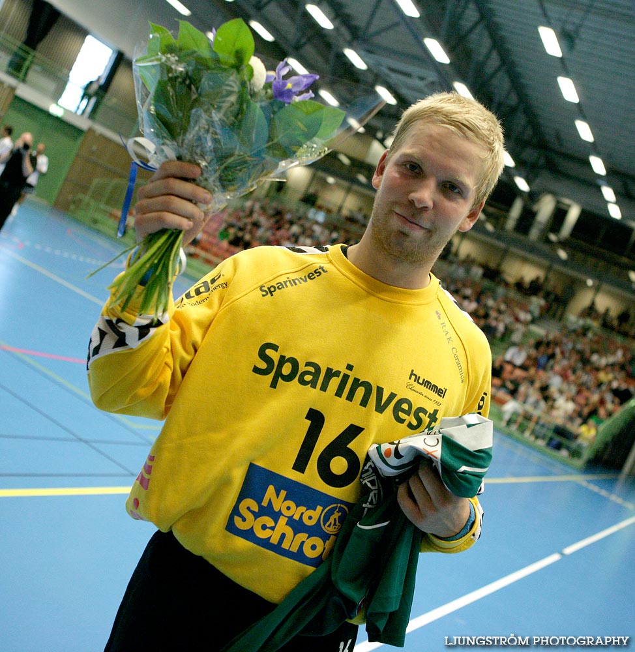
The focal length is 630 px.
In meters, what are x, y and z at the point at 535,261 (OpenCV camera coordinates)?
(9.49, -2.82, 27.56)

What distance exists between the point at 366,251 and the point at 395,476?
583 millimetres

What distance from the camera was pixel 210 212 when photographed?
1.40m

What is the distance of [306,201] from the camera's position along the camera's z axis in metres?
27.9

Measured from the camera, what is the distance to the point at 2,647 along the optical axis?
2.49m

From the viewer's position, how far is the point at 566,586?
6035 mm

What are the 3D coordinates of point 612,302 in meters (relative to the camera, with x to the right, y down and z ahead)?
(12.35, -0.97, 26.52)

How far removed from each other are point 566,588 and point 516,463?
21.7ft

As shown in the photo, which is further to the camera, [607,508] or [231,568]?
[607,508]

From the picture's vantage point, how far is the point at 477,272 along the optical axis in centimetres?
2575

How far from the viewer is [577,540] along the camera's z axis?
8055 millimetres

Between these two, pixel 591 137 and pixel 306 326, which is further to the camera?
pixel 591 137

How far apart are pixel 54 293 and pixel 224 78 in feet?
28.1

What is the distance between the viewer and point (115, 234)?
21.4m

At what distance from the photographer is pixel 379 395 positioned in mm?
1543

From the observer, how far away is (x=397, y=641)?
1.57 m

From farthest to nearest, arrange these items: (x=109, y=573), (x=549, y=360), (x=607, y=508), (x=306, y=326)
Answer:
(x=549, y=360)
(x=607, y=508)
(x=109, y=573)
(x=306, y=326)

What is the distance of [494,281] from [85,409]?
74.1 feet

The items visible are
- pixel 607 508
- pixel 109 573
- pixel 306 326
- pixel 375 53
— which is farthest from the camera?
pixel 375 53

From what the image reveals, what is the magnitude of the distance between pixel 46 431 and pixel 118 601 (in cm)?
178

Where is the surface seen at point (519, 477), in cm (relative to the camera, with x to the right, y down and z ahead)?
(349, 262, 1093)

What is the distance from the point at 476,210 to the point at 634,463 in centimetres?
2141
